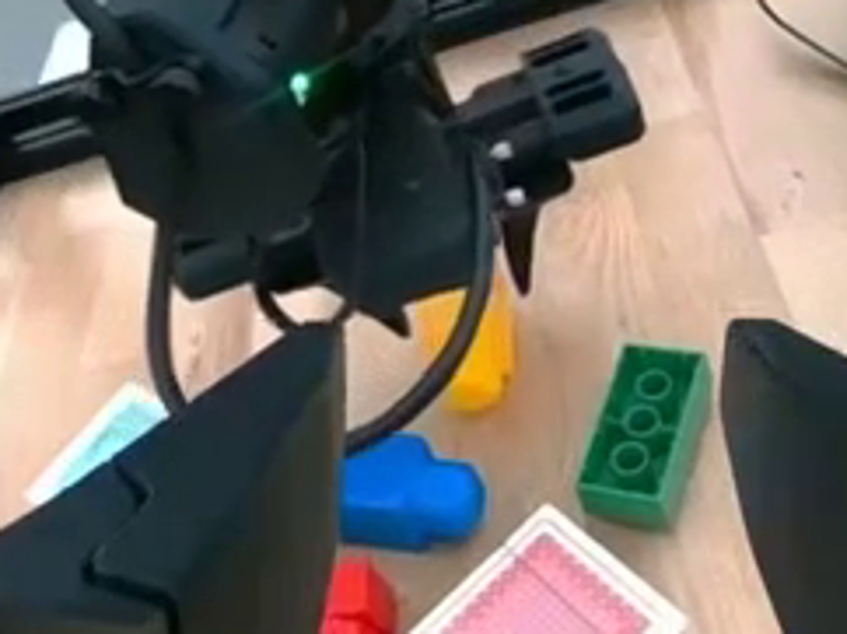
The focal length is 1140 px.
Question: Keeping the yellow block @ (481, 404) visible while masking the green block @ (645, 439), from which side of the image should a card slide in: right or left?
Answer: right

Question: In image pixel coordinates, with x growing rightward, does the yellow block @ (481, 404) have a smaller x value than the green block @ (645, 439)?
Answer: yes

